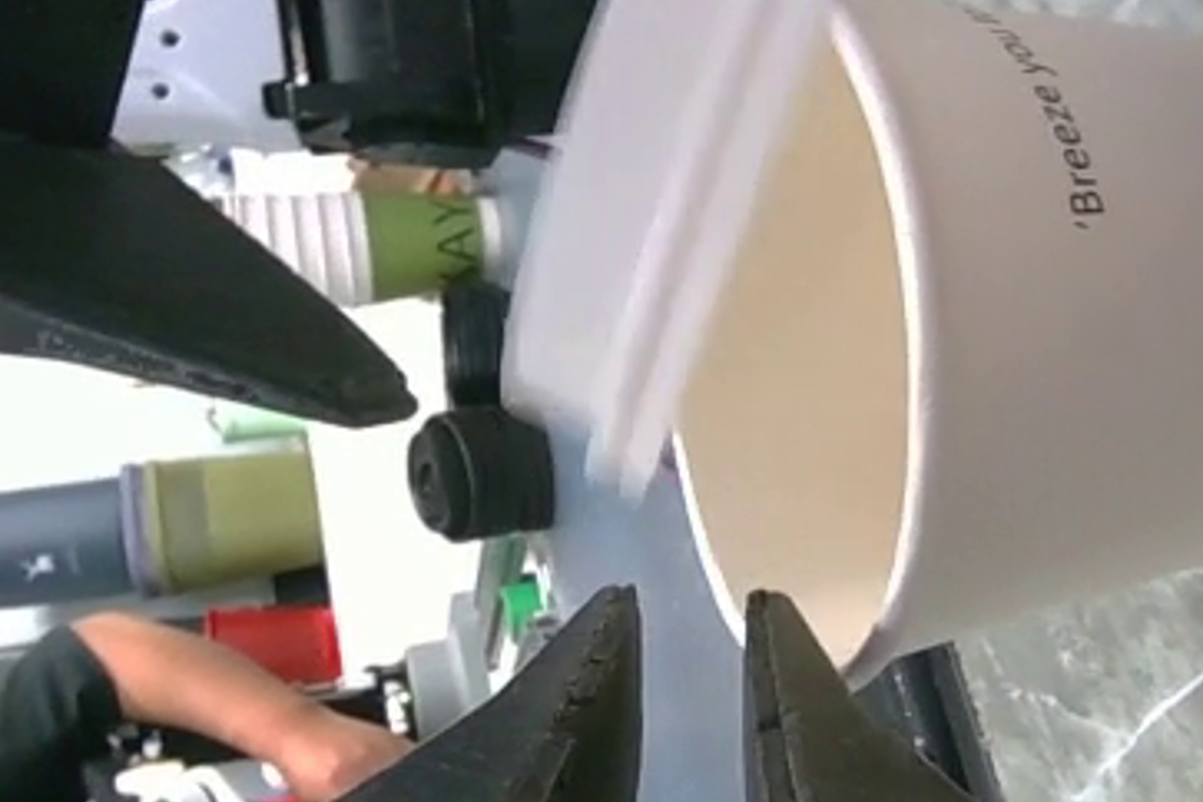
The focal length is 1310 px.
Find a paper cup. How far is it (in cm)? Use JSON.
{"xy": [1098, 306], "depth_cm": 12.9}
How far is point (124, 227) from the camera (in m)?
0.183
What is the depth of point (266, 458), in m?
2.560
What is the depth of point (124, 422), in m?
2.574
